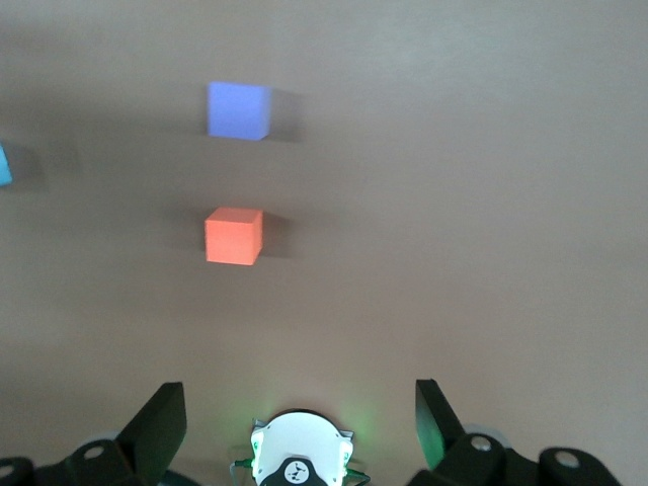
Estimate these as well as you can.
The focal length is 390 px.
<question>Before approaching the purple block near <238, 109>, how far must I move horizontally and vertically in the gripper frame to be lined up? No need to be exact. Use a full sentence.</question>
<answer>The sideways and vertical offset from the gripper's axis to the purple block near <238, 109> is 9 cm to the left and 18 cm up.</answer>
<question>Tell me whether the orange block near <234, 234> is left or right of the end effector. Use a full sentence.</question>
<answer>The side of the gripper that the orange block near <234, 234> is on is the left.</answer>
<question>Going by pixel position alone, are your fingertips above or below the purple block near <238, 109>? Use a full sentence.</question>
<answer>In the picture, the fingertips are below the purple block near <238, 109>.</answer>
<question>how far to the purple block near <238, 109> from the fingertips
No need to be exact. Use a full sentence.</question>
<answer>The purple block near <238, 109> lies roughly 37 cm from the fingertips.</answer>
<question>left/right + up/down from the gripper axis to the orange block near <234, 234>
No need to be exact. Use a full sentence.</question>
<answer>To line the gripper up with the orange block near <234, 234> in its own frame, it should move 11 cm to the left and 3 cm up.</answer>
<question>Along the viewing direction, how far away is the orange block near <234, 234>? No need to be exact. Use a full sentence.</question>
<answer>The distance from the camera to the orange block near <234, 234> comes out to 51 cm.</answer>
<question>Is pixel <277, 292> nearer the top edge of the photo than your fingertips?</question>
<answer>Yes.</answer>
